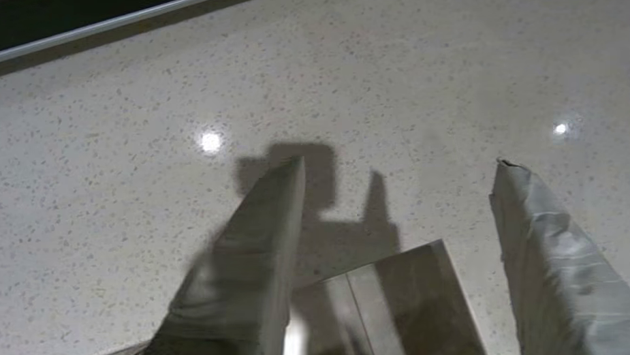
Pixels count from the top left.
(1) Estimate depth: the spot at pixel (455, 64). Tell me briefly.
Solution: Approximately 37.7 cm.
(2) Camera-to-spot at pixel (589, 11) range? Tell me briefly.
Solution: Depth: 40.1 cm.
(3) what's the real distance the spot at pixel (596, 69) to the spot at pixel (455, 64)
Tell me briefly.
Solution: Best guess: 13.6 cm.
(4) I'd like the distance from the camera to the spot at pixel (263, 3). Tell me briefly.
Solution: About 38.4 cm.
